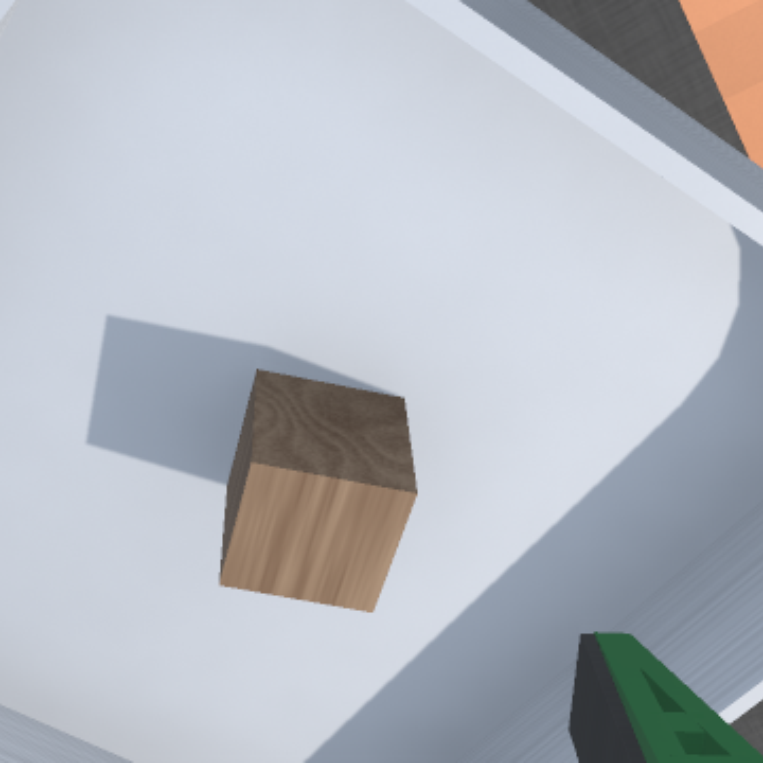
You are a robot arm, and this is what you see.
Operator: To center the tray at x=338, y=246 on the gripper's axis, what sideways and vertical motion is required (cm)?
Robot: right: 2.3 cm, up: 2.0 cm
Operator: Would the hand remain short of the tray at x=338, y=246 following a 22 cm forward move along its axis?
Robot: nope
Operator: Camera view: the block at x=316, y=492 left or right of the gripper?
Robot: right
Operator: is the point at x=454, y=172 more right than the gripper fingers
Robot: yep
